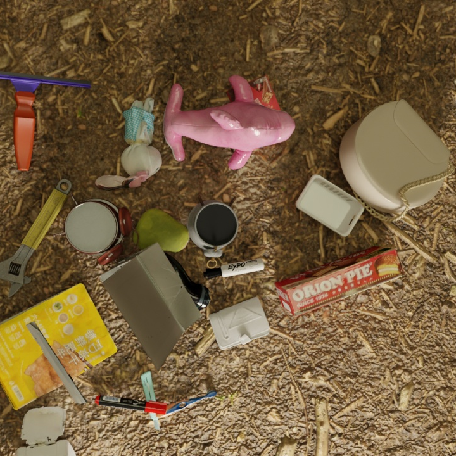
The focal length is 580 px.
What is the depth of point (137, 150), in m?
1.10
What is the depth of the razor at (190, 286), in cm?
118.6
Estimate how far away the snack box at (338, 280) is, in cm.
118.1
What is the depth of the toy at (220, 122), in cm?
112.6
